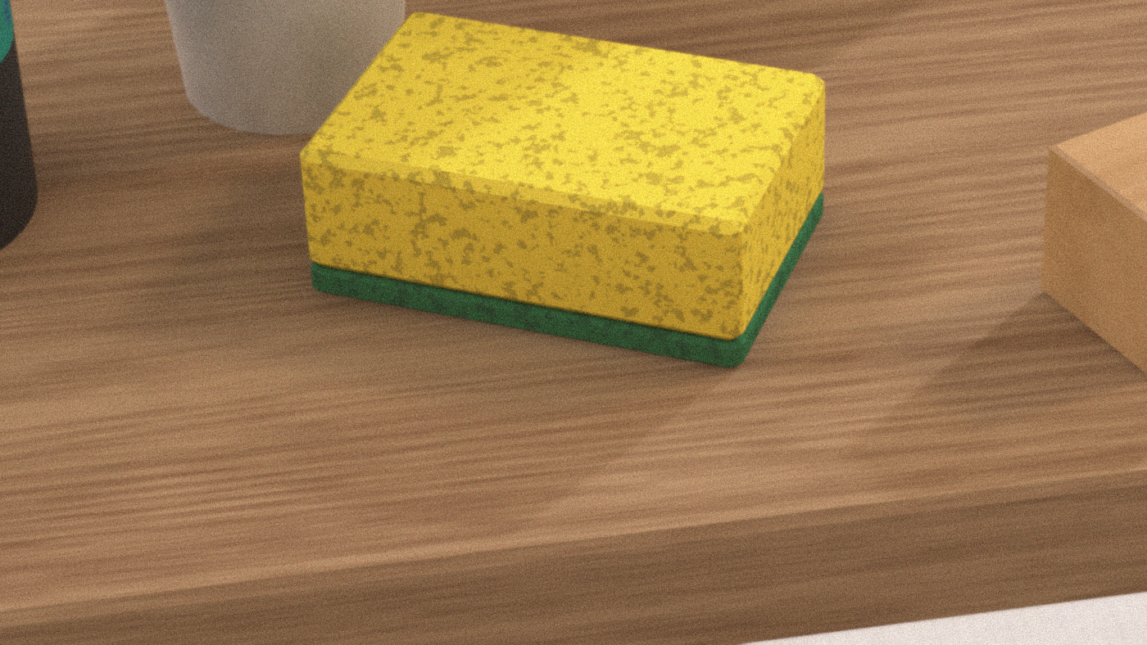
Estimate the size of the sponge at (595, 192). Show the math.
Physical size ≈ 10.5 cm
Edge pixels: (305, 147), (815, 227)
Size in pixels = sqrt((815 - 305)^2 + (227 - 147)^2) = 516 px
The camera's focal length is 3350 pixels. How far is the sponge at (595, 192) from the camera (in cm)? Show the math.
Distance = focal length * physical size / size in pixels = 3350 * 10.5 / 516 = 68.2 cm
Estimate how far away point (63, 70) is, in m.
0.749
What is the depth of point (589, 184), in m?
0.642
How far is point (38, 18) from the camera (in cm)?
76.8
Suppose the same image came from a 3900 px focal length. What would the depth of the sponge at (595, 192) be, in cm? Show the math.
Distance = focal length * physical size / size in pixels = 3900 * 10.5 / 516 = 79.4 cm
